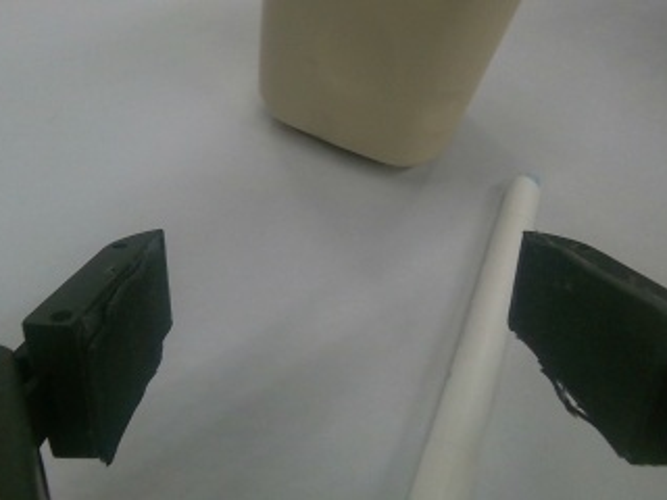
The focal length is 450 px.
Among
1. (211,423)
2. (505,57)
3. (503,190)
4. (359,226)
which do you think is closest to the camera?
(211,423)

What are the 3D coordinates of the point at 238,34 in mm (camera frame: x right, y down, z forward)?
(-50, -114, 234)

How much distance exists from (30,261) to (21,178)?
0.126 feet

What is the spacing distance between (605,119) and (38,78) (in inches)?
10.85

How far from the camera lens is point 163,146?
0.575 ft

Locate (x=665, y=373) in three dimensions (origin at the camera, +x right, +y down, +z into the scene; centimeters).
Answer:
(4.8, 1.8, 6.9)

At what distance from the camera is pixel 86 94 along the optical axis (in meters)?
0.185

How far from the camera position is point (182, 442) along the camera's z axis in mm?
113

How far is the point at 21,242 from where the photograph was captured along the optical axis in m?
0.138

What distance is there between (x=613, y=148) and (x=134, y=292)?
0.236 meters

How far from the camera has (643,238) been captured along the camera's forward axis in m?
0.194

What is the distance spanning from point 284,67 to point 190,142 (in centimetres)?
4.8

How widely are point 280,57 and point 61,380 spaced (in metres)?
0.137

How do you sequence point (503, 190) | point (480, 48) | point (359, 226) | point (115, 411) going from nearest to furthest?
point (115, 411) → point (480, 48) → point (359, 226) → point (503, 190)

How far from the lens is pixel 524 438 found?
0.132 metres

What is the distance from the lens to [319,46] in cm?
15.4

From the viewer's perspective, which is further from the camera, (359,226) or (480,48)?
(359,226)

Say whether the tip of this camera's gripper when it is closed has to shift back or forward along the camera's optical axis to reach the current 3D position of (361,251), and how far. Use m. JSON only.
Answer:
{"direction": "forward", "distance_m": 0.050}

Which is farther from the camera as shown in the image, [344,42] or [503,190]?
[503,190]

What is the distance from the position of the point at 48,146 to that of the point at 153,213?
0.053m

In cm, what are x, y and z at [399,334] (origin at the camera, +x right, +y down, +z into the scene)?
(2.0, 2.7, 14.5)

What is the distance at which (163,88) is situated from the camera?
19.7 centimetres

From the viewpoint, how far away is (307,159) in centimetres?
18.6

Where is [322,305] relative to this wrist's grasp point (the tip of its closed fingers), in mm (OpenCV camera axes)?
(-4, 16, 34)

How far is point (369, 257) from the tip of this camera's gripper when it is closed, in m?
0.051

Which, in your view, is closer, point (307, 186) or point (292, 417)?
point (292, 417)

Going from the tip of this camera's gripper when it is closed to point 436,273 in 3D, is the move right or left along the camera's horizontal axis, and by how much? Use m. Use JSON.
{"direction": "right", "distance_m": 0.036}
